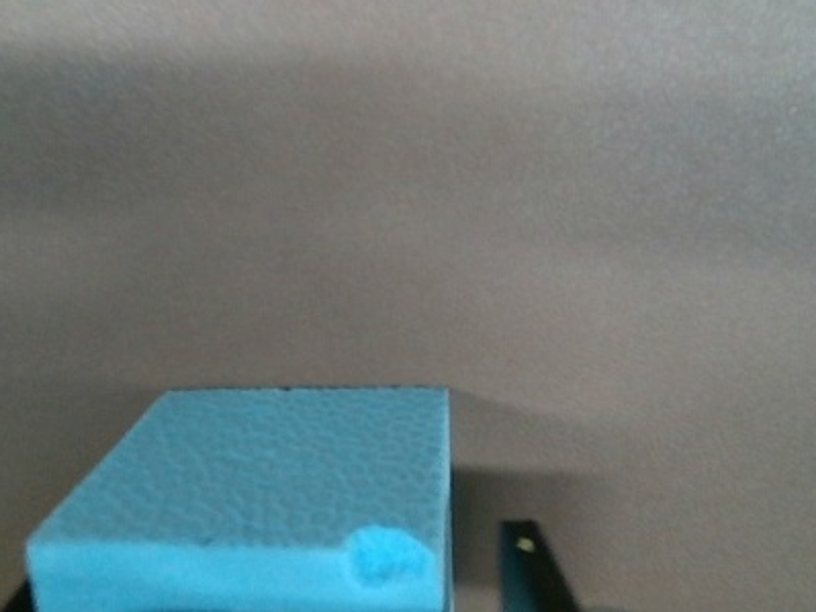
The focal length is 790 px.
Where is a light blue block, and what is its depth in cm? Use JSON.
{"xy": [240, 580], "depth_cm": 10.6}
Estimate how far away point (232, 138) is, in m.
0.152
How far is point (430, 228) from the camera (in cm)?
15.2
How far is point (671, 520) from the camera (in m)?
0.158
